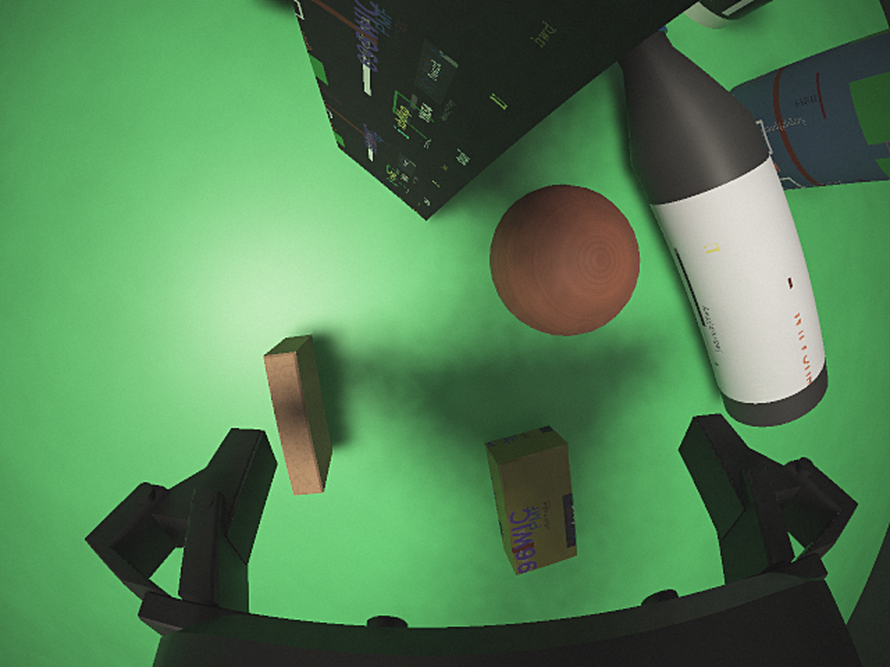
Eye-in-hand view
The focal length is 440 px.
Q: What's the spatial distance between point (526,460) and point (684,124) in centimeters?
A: approximately 14.8 centimeters
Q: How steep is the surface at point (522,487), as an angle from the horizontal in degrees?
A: approximately 0 degrees
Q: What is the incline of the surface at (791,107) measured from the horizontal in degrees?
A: approximately 90 degrees
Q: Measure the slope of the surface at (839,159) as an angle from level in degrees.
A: approximately 90 degrees
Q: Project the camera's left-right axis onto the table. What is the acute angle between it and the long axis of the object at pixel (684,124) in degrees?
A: approximately 60 degrees
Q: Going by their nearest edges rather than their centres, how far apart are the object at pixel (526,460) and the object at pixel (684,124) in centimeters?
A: approximately 8.3 centimeters
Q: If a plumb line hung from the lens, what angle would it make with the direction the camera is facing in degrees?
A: approximately 12 degrees
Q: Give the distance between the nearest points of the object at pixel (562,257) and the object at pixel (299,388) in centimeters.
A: approximately 7.3 centimeters
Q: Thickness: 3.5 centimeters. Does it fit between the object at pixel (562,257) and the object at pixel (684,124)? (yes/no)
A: no
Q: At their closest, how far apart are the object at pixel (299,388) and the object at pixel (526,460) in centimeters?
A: approximately 6.8 centimeters
